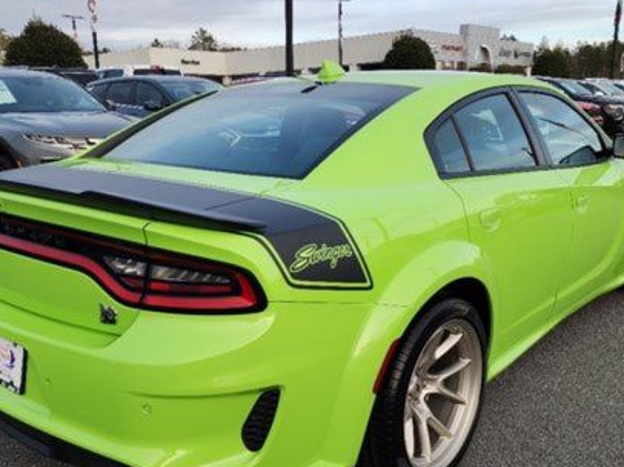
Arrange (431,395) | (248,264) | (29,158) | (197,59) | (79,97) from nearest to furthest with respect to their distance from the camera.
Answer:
(248,264) < (431,395) < (29,158) < (79,97) < (197,59)

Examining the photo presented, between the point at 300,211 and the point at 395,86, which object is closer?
the point at 300,211

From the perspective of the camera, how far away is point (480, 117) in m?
3.04

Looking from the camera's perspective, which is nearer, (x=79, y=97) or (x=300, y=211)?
(x=300, y=211)

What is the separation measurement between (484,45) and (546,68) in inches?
411

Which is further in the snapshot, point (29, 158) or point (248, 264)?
point (29, 158)

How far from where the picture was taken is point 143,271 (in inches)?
76.0

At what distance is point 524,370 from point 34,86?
6532 mm

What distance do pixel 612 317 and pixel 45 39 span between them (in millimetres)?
43085

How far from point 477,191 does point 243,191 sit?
98 centimetres

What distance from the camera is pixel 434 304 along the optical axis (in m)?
2.41

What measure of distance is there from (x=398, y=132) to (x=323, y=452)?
1.19m

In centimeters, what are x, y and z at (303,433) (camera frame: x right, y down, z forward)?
(-2, 57, 200)

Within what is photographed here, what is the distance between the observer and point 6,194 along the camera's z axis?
7.50 ft

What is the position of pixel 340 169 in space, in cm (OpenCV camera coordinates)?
(10, -21, 240)

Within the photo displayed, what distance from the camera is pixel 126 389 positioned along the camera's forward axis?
1855mm

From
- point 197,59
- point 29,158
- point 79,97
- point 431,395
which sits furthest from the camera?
point 197,59

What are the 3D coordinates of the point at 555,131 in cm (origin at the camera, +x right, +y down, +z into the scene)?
(123, -51, 362)

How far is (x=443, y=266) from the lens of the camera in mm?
2376

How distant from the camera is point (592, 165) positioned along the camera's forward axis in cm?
377

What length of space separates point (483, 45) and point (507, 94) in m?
68.8

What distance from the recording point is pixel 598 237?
377 centimetres

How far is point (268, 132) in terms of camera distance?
112 inches
